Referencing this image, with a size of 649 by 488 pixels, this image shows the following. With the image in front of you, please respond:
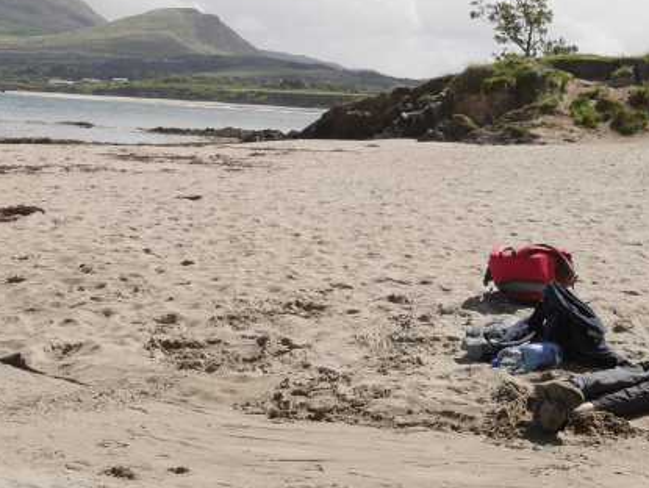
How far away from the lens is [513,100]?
35393mm

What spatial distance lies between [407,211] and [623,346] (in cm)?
619

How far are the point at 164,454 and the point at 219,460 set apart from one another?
297 millimetres

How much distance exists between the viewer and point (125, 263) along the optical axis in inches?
389

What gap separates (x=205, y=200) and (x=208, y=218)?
167 cm

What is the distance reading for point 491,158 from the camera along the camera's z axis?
24.0 metres

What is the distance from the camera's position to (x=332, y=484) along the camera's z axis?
208 inches

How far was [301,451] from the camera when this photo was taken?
578cm

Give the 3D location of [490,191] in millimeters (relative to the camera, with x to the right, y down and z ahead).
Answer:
(2401, -754, 16415)

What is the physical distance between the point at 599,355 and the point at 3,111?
185 feet

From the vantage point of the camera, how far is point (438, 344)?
7529 millimetres

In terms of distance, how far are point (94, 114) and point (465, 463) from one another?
63289 mm

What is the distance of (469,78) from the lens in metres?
36.5

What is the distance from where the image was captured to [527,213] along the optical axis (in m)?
13.5

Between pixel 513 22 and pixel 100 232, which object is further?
pixel 513 22

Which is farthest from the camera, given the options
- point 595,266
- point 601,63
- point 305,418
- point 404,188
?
point 601,63

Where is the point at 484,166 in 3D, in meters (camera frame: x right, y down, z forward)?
(3.03, -1.46, 21.52)

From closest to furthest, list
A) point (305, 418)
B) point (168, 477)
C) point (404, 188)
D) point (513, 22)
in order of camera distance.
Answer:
point (168, 477) < point (305, 418) < point (404, 188) < point (513, 22)

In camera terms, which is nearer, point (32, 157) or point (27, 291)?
point (27, 291)

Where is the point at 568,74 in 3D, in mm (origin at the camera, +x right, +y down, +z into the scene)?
(7760, -5382, 36114)

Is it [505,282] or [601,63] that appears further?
[601,63]

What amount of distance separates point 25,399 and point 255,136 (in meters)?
35.0

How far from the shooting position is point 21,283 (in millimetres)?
9298
